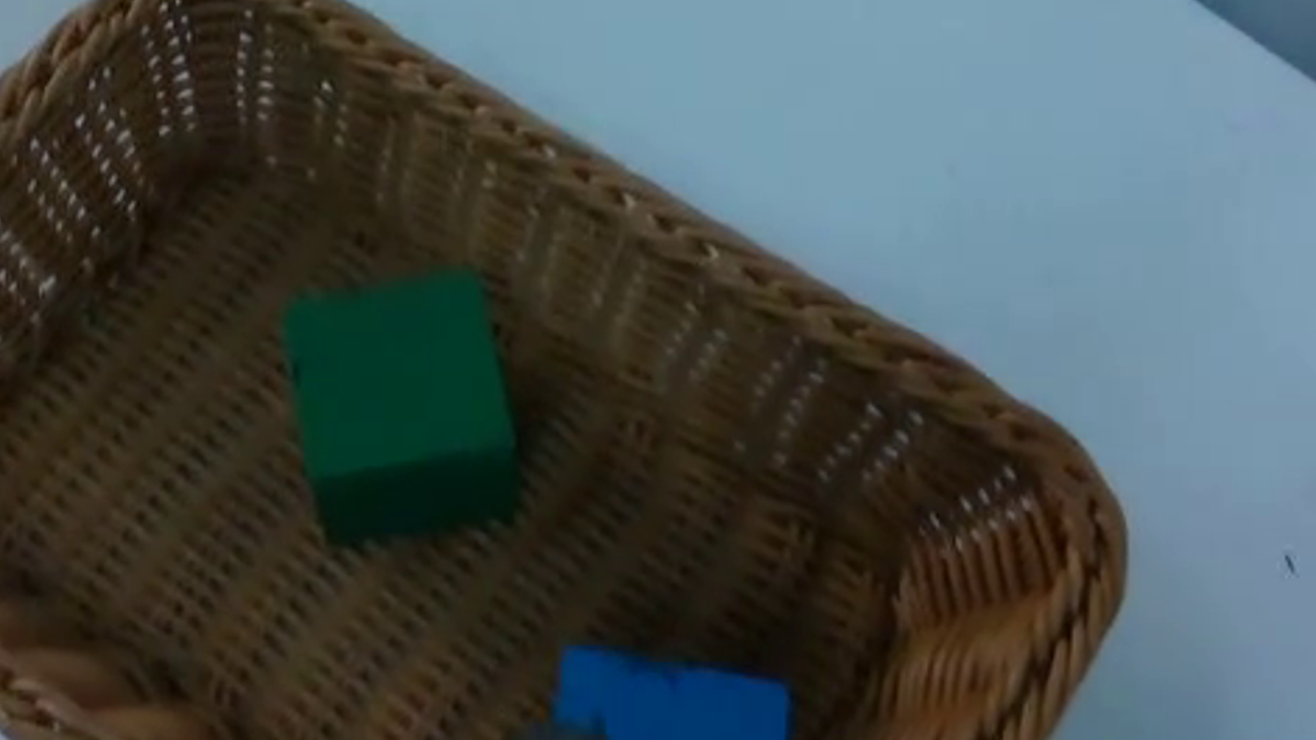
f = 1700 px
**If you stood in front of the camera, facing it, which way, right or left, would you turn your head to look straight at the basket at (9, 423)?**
right

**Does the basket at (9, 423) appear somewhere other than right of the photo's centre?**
yes

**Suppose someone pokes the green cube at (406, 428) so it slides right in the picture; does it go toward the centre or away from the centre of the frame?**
toward the centre

